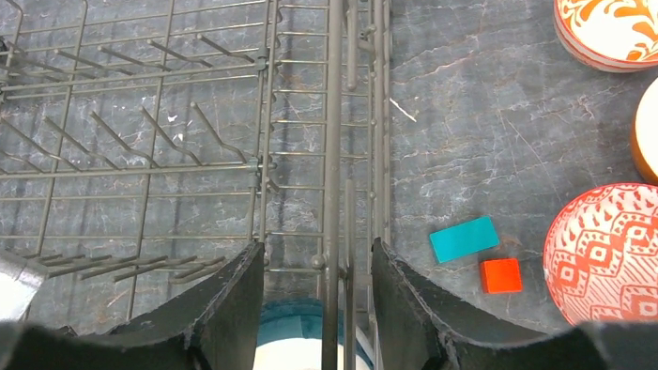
**Question:** Tell me the gap between the fingertips and the bowl at (632, 253). Answer in millimeters.
**Answer:** 290

